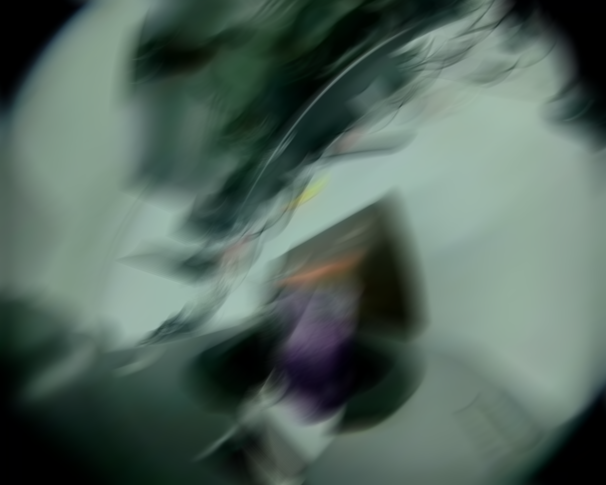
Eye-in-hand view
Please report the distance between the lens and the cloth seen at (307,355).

6.5 cm.

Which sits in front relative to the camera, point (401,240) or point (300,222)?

Point (401,240).

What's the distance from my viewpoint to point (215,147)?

22.1 cm.

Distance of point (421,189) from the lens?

11.3 cm.

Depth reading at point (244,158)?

24.8 cm.

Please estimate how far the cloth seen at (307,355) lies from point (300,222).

25.3 cm.

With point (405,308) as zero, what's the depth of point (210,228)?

90.7 cm.

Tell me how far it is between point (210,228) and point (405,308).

122.0 cm.

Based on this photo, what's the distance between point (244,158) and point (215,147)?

6.4 cm.

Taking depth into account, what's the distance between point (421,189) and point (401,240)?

5.8 cm.

